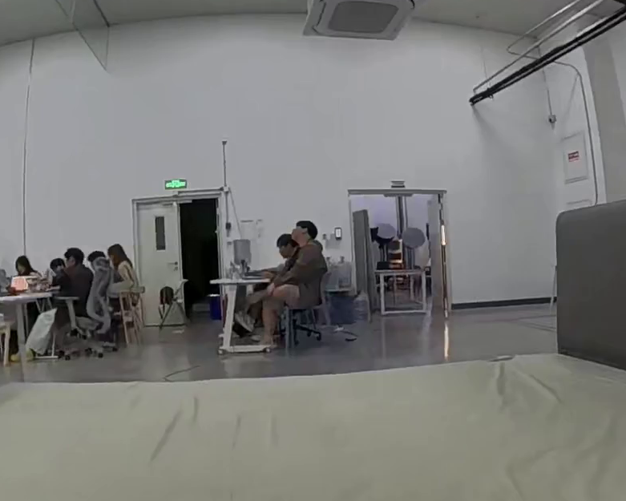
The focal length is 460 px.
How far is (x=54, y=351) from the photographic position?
4322 mm

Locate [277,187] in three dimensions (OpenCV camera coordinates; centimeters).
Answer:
(-55.8, -102.0, 727.9)

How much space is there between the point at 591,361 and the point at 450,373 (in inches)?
19.83

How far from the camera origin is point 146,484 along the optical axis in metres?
0.64

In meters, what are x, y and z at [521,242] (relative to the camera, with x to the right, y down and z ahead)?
(3.799, -0.206, 7.837)

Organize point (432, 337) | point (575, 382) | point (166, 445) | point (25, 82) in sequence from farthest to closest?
point (25, 82) → point (432, 337) → point (575, 382) → point (166, 445)

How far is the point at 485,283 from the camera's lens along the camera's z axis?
25.334ft

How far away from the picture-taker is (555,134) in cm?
791.5

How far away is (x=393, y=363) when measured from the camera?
3.91 m

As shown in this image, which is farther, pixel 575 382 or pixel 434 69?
pixel 434 69

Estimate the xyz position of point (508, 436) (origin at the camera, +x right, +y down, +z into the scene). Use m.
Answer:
(0.385, 0.352, 0.788)

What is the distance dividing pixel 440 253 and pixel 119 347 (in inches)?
210.86

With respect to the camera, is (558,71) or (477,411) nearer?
(477,411)

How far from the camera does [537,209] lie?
7916mm

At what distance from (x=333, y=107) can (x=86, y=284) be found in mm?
4917

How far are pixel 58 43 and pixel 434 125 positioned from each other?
6.78m

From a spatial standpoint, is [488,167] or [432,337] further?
[488,167]

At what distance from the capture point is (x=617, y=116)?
686.3cm

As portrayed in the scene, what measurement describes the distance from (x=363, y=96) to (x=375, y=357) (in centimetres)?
498.1

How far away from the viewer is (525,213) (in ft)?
25.85

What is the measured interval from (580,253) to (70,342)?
4776mm

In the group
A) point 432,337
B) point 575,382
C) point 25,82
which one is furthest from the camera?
point 25,82

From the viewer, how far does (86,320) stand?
4372 millimetres
